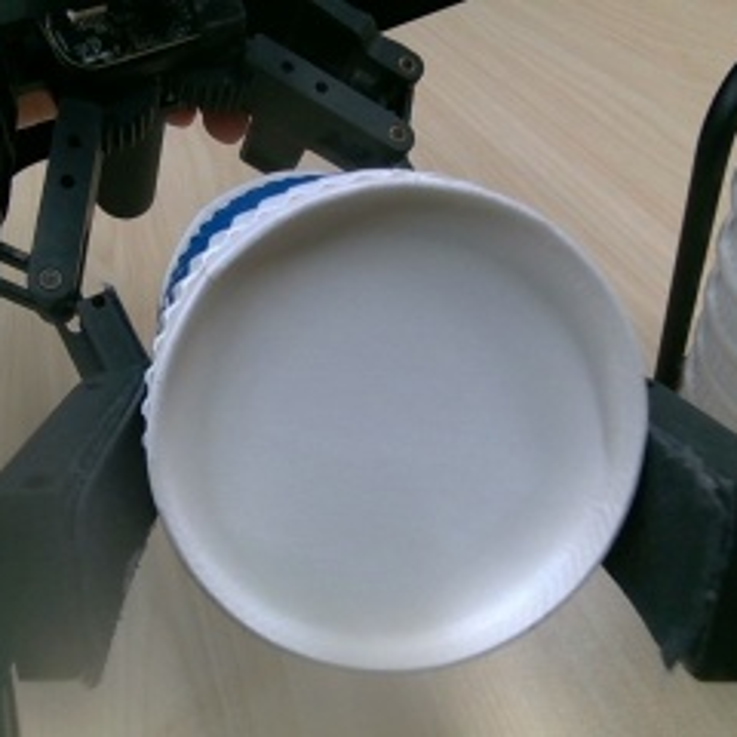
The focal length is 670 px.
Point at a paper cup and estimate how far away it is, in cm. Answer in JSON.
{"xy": [397, 422], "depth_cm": 8.0}
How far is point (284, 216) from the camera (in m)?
0.07
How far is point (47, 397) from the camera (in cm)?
31.4
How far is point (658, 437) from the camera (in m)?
0.08
